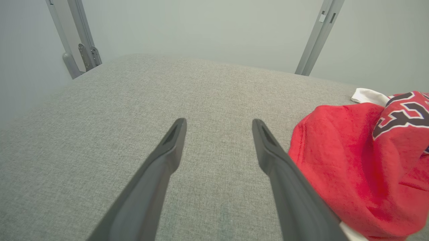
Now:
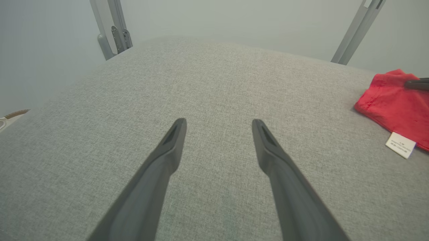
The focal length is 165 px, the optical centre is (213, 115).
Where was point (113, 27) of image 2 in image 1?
[80, 45]
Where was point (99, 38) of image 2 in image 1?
[64, 57]
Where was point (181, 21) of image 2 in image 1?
[151, 38]
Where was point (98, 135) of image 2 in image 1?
[50, 165]
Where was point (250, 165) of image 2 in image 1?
[210, 183]
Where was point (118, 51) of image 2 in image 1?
[87, 69]
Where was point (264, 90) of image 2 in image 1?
[226, 106]
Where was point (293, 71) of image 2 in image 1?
[255, 85]
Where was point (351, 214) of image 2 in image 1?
hidden
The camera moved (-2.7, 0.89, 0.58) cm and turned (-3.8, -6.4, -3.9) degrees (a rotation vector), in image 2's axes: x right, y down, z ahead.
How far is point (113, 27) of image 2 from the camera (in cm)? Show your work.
Match in image 1: (80, 45)
Lens distortion: small
Corrected for the turn = (80, 45) rotated by (3.8, 6.4, 3.9) degrees = (110, 30)
Disparity in x = 110 - 113 = -3 px, too small to triangulate
Depth ~ 80.3 cm
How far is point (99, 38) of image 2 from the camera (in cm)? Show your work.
Match in image 1: (64, 57)
Lens distortion: too large to triangulate
Depth ~ 69.8 cm
